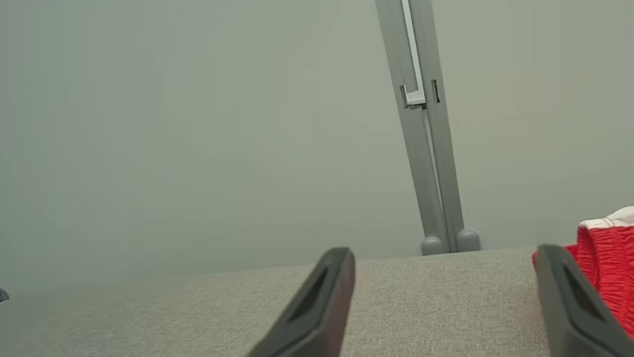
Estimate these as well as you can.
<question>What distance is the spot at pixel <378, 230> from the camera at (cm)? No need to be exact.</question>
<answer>77</answer>
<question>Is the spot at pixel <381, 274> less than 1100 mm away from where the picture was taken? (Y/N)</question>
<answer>Y</answer>
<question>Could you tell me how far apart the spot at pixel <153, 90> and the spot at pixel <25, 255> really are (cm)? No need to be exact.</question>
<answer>46</answer>
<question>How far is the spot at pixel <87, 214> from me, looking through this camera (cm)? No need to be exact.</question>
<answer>92</answer>
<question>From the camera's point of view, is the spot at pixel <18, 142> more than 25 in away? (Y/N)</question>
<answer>Y</answer>
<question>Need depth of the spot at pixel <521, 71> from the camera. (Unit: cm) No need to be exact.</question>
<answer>61</answer>
